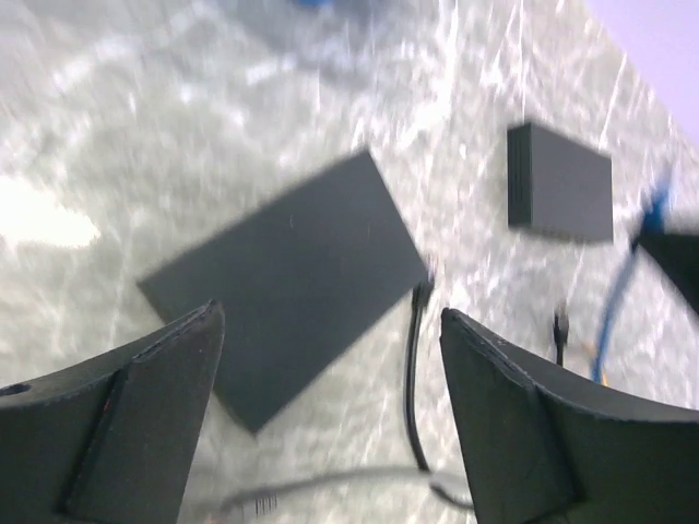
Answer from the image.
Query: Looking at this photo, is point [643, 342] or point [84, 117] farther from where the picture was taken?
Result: point [643, 342]
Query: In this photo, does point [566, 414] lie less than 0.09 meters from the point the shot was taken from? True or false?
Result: true
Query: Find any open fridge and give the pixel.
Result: I can't see the open fridge here.
